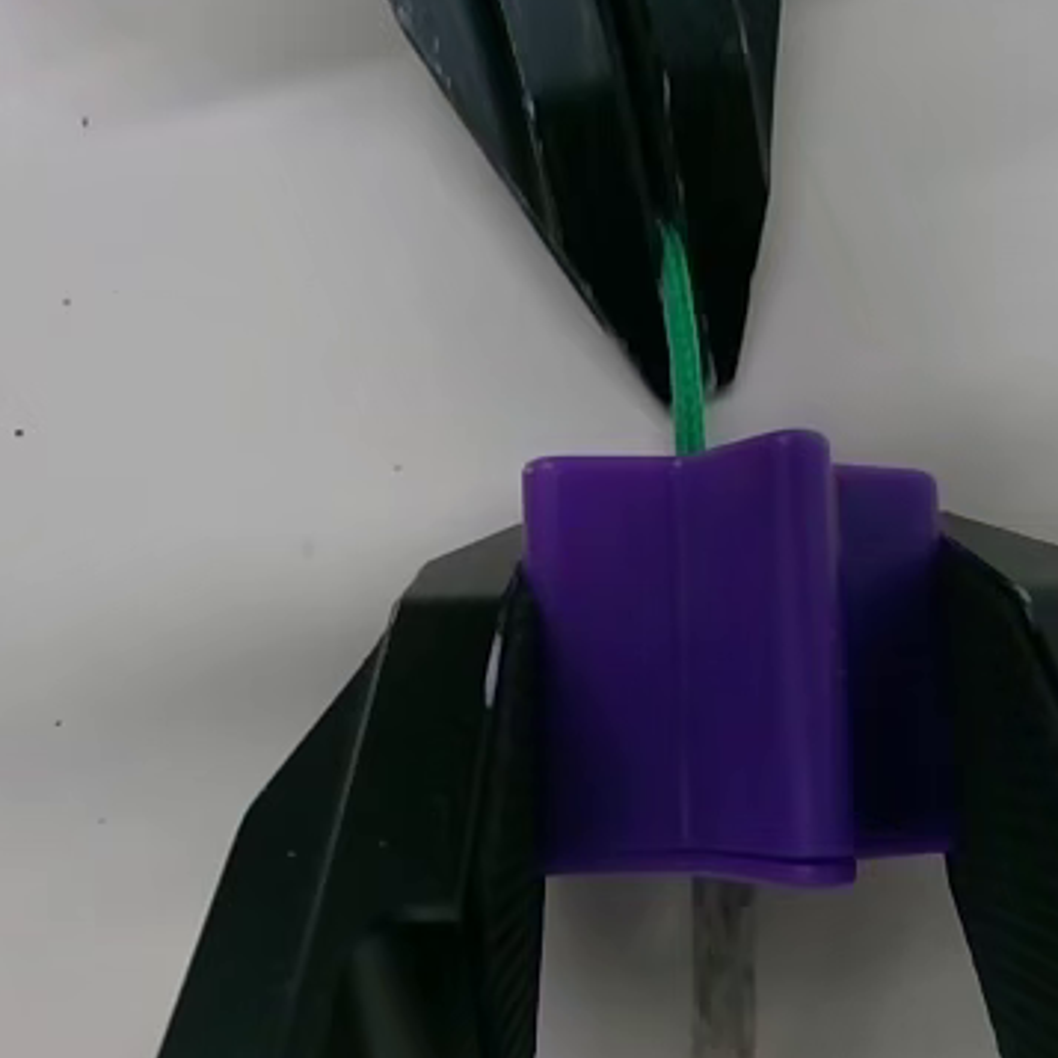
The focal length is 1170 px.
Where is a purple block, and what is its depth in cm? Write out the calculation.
Pixel: (718, 745)
Opposite edges: (727, 447), (743, 874)
Size in the image = √((743 - 727)² + (874 - 447)²) = 427 px
Actual size ≈ 2.9 cm
Depth = focal length × actual size / size in the image = 1170 × 2.9 / 427 = 7.9 cm
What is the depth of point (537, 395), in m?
0.105
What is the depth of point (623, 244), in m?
0.096
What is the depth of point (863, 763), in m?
0.081
